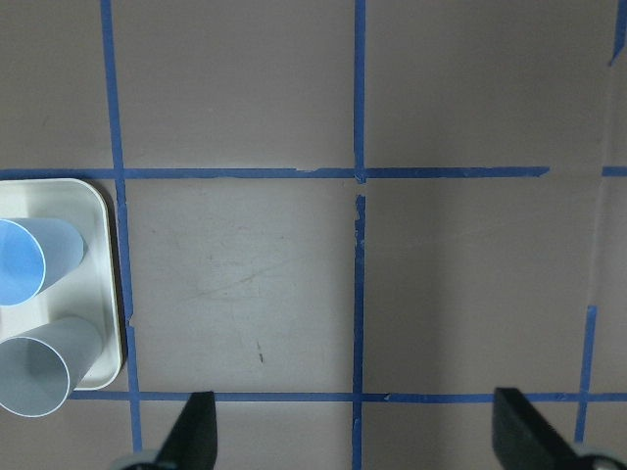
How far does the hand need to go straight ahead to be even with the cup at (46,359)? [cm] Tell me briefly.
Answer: Approximately 28.5cm.
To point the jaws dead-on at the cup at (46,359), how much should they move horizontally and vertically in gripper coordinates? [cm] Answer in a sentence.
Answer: Go 28.7cm left and 10.0cm down.
